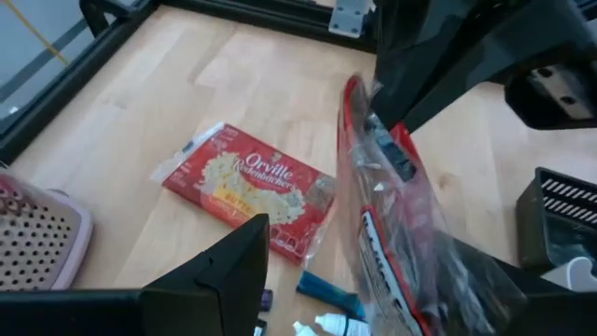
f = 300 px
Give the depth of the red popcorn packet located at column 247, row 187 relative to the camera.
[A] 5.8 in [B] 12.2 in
[B] 12.2 in
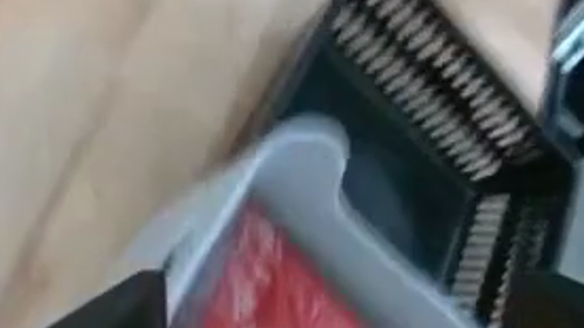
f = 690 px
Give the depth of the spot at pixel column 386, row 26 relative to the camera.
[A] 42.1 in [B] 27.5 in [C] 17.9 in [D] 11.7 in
[D] 11.7 in
